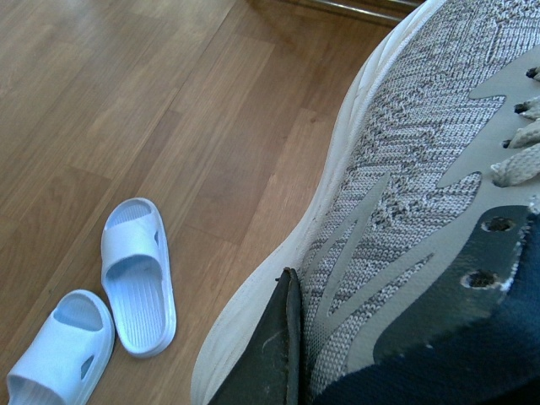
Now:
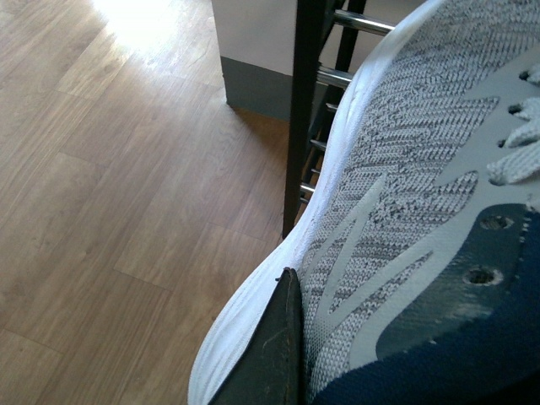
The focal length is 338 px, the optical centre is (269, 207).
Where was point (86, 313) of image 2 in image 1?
hidden
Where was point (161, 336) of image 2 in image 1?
hidden
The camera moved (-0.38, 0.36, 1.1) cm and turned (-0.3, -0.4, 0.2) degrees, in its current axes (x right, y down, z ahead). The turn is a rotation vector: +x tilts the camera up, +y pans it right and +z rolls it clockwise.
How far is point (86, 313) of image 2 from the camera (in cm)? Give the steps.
In image 1: hidden, so can't triangulate
Depth ~ 59.2 cm
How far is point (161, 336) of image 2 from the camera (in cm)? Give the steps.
In image 1: hidden, so can't triangulate
Depth ~ 57.8 cm
